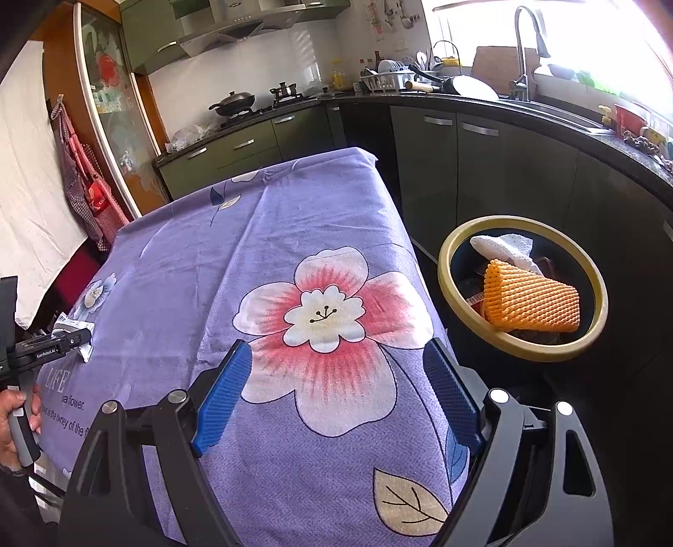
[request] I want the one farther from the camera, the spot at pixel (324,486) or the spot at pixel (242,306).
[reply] The spot at pixel (242,306).
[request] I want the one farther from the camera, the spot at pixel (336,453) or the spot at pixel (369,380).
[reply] The spot at pixel (369,380).
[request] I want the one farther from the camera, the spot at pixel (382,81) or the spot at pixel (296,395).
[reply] The spot at pixel (382,81).
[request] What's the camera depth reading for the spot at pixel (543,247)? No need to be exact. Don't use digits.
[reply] Two hundred seventy-nine millimetres.
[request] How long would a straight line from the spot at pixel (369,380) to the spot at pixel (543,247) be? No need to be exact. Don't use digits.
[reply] Three hundred twenty-five millimetres.
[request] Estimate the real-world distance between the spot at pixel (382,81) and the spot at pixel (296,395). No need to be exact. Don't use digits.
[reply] One thousand six hundred ten millimetres.
